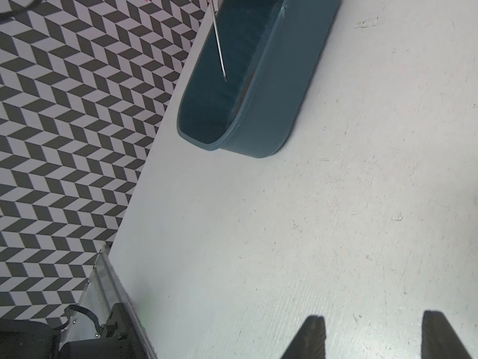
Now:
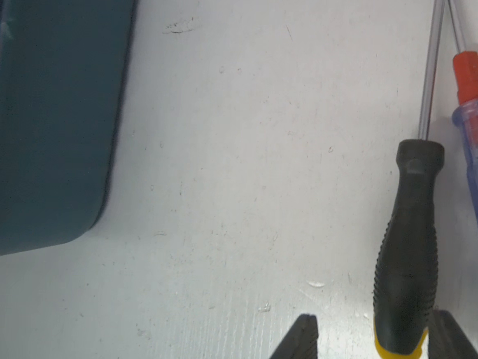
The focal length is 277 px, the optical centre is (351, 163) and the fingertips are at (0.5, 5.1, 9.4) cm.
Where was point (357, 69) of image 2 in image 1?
out of view
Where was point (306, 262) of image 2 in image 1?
[439, 187]
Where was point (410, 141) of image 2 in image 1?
out of view
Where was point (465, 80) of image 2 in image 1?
out of view
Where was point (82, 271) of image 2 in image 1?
[262, 181]
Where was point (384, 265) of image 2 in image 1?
out of view
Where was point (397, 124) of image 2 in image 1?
out of view
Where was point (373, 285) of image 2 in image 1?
out of view
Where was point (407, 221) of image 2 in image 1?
out of view
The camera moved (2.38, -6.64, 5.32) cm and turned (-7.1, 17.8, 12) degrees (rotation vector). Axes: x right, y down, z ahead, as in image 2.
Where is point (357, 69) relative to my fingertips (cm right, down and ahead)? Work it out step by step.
Same point in image 1: out of view, so can't triangulate
Estimated depth ≈ 14.9 cm
Right of the camera ≈ 0.3 cm
Down from the camera ≈ -4.7 cm
Offset = (right, down, depth) - fingertips = (0.3, -4.7, 14.9) - (0.5, 5.1, 9.4) = (-0.2, -9.8, 5.5) cm
If I closed now, would that point be between the fingertips? no
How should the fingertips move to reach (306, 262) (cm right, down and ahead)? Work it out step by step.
Same point in image 1: (439, 187)
Lens distortion: small
Corrected for the turn = (439, 187) rotated by (7.1, -17.8, -12) degrees = (350, 143)
Disparity in y = 143 - 262 = -119 px
Pixels from centre = 143 - 163 = -20 px
Depth = (focal length * move down - pixels from centre * move ahead) / disparity = (277 * (-6.64) - (-20) * 5.32) / (-119) = (-1839.28 - (-106.4)) / (-119) = -1732.88 / (-119) = 14.6 cm
Right of the camera ≈ -2.4 cm
Down from the camera ≈ 4.9 cm
Offset = (right, down, depth) - fingertips = (-2.4, 4.9, 14.6) - (0.5, 5.1, 9.4) = (-2.9, -0.2, 5.2) cm
If I closed now, would that point be between the fingertips? no
